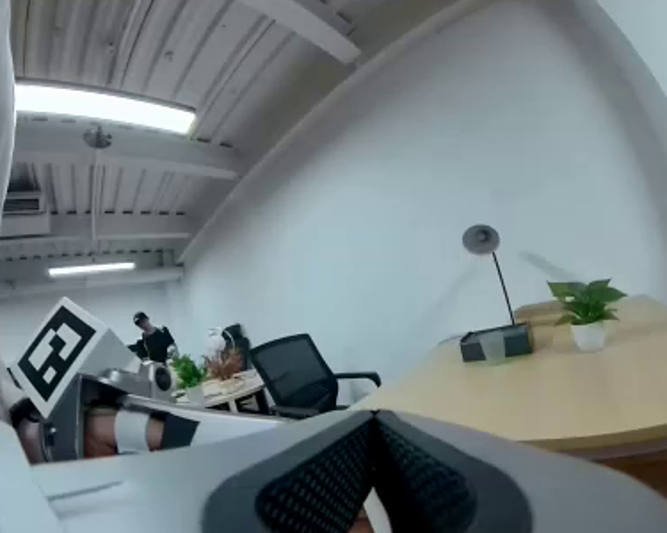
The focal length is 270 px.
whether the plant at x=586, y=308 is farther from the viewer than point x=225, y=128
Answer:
No.
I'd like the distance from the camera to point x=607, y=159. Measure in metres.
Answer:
Close to 0.780 m.
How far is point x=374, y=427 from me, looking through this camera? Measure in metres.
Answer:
Approximately 0.096 m.
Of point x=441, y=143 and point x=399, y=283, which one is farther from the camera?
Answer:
The farther one is point x=399, y=283.
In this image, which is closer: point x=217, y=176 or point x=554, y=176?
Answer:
Point x=554, y=176 is in front.
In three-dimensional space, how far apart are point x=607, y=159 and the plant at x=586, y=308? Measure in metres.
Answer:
Around 0.864 m, point to point.
